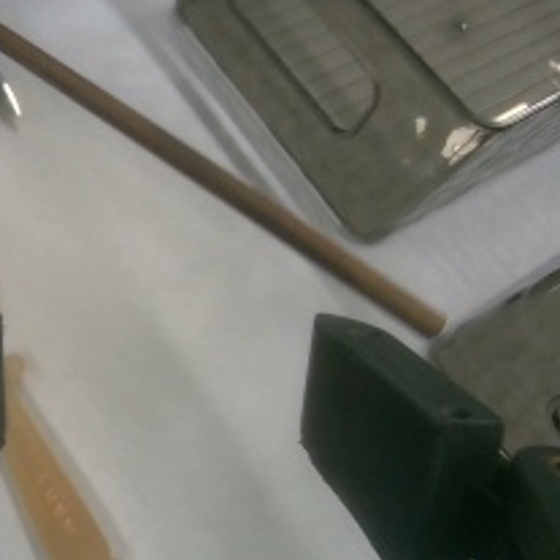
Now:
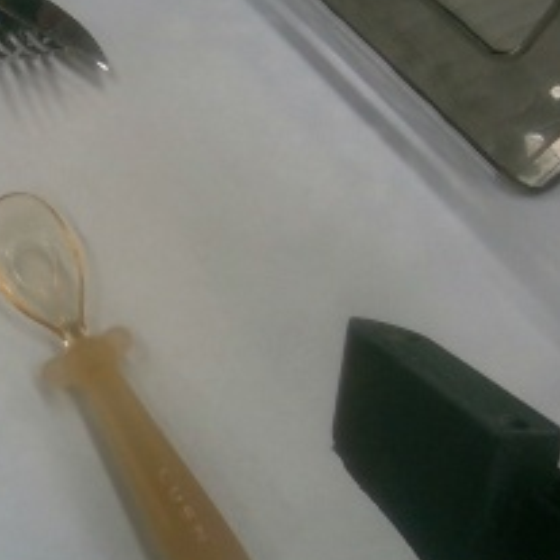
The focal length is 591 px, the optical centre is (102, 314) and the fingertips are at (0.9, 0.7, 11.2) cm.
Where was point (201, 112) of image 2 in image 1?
[101, 157]
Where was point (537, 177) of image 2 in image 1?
[371, 229]
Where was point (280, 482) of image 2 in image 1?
[140, 483]
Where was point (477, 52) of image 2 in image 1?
[325, 125]
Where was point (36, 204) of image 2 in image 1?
out of view
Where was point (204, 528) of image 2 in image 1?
[72, 521]
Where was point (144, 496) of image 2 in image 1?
[28, 496]
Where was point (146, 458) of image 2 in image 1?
[31, 465]
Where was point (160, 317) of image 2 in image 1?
[53, 344]
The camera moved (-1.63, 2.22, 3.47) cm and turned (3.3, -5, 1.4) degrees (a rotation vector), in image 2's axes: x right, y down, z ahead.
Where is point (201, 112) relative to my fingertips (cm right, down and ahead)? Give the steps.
Match in image 1: (101, 157)
Lens distortion: small
With the camera's turn undone = (101, 157) rotated by (-3.3, 5, -1.4) degrees = (149, 192)
Parallax in y = 192 - 112 = 80 px
Pixels from centre = 192 - 314 = -122 px
Depth = (focal length * move down - pixels from centre * move ahead) / parallax = (591 * 2.22 - (-122) * 3.47) / 80 = (1312.02 - (-423.34)) / 80 = 1735.36 / 80 = 21.7 cm
Right of the camera = (x - centre x) * depth / focal length = (201 - 102) * 21.7 / 591 = 3.6 cm
Down from the camera = (y - centre y) * depth / focal length = (112 - 314) * 21.7 / 591 = -7.4 cm
Offset = (right, down, depth) - fingertips = (3.6, -7.4, 21.7) - (0.9, 0.7, 11.2) = (2.7, -8.1, 10.5) cm
Between the fingers? no
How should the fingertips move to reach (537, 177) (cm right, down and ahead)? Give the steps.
Match in image 1: (371, 229)
Lens distortion: small
With the camera's turn undone = (371, 229) rotated by (-3.3, 5, -1.4) degrees = (432, 253)
Parallax in x = 432 - 537 = -105 px
Pixels from centre = 432 - 102 = 330 px
Depth = (focal length * move right - pixels from centre * move ahead) / parallax = (591 * (-1.63) - 330 * 3.47) / (-105) = (-963.33 - 1145.1) / (-105) = -2108.43 / (-105) = 20.1 cm
Right of the camera: about 15.0 cm
Down from the camera: about -4.7 cm
Offset = (right, down, depth) - fingertips = (15.0, -4.7, 20.1) - (0.9, 0.7, 11.2) = (14.1, -5.4, 8.9) cm
Between the fingers? no
